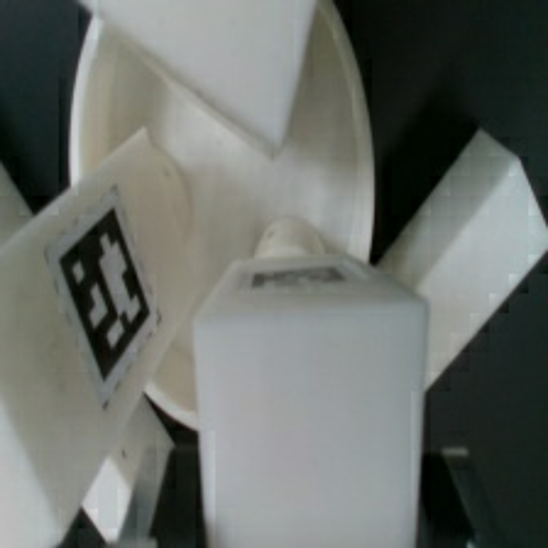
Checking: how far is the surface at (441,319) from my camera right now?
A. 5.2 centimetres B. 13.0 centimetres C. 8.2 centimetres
B.
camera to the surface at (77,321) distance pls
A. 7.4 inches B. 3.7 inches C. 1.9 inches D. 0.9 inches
B.
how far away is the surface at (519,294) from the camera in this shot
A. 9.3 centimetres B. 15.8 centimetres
B.
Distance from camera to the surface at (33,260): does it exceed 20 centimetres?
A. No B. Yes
A.
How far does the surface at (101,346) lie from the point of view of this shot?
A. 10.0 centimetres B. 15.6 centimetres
A.
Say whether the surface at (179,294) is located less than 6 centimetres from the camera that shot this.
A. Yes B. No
B.
